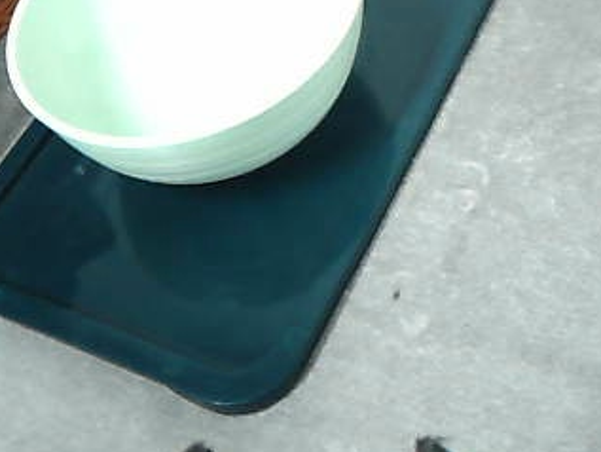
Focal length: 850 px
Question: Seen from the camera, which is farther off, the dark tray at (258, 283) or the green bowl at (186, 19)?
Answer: I think the green bowl.

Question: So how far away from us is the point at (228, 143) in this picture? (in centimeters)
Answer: 28.6 cm or so.

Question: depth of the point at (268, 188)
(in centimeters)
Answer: It's 33.6 cm away.

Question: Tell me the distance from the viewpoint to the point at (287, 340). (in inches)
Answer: 11.6 in.

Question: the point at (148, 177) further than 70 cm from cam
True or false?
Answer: False.

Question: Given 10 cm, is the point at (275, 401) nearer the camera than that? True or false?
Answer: False.

